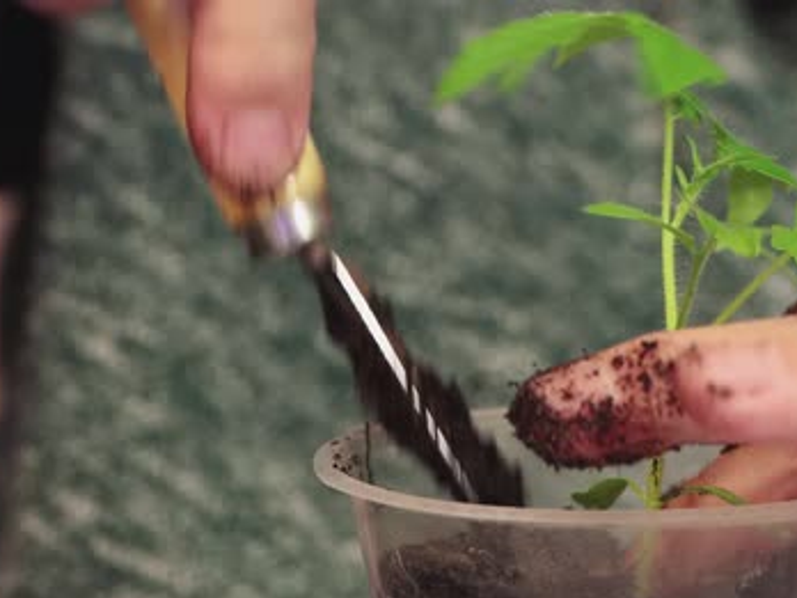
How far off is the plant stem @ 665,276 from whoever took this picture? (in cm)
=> It's about 39.2 centimeters away.
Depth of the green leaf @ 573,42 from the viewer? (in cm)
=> Around 36.6 centimeters.
